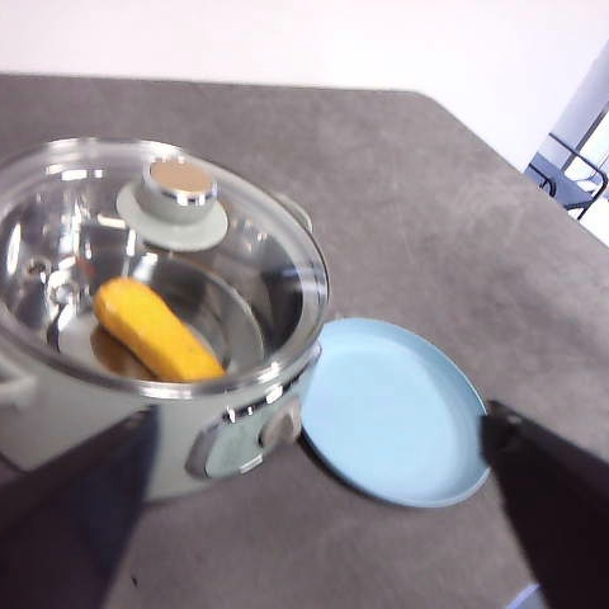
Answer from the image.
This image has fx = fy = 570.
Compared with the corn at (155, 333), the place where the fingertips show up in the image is lower.
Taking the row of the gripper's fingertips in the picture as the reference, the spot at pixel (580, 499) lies below it.
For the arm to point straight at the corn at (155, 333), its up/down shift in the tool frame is 8.8 cm down.
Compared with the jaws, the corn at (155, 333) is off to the left.
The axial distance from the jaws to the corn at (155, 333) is 25.7 cm.
